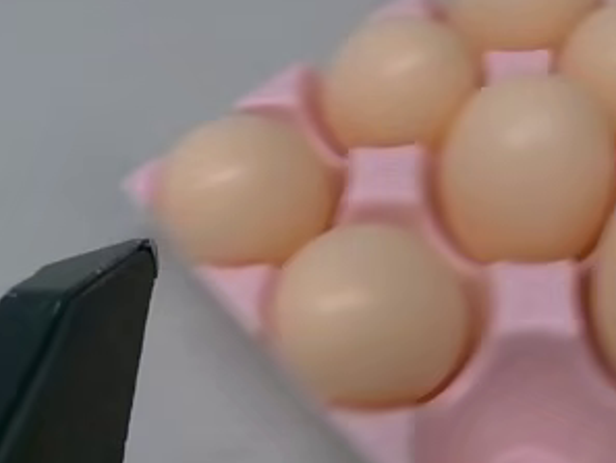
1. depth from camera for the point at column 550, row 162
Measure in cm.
About 16.7 centimeters.
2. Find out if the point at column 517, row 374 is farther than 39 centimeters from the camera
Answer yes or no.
No.
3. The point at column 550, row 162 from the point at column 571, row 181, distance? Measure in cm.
The distance is about 0.6 centimeters.
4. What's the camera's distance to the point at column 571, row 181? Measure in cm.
It's 16.8 centimeters away.
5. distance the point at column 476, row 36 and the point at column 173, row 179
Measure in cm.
It comes to 8.8 centimeters.
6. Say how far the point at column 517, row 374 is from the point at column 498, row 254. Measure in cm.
That's roughly 2.5 centimeters.
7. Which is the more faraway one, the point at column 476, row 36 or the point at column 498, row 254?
Farther: the point at column 476, row 36
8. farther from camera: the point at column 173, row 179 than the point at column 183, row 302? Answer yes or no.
No.
